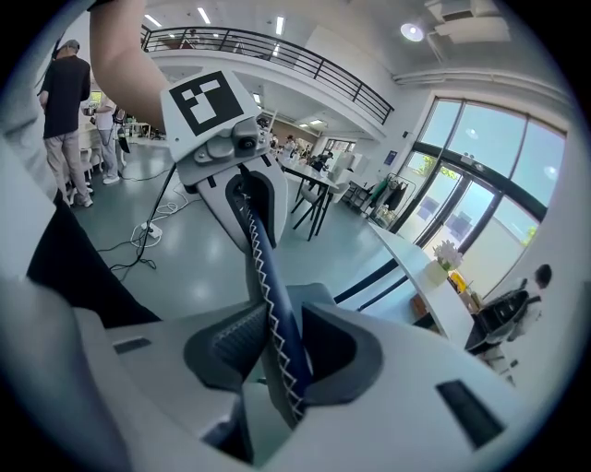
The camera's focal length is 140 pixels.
<question>At what distance from the camera does point (242,225) appear?
1: 0.7 ft
2: 0.5 ft</question>
<answer>2</answer>
<question>Distance of point (381,208) from the lens?
1: 7.6 ft
2: 4.6 ft
3: 12.4 ft</question>
<answer>3</answer>
<question>Say which is more distant from the camera: point (343,123) or point (173,200).
1: point (173,200)
2: point (343,123)</question>
<answer>2</answer>
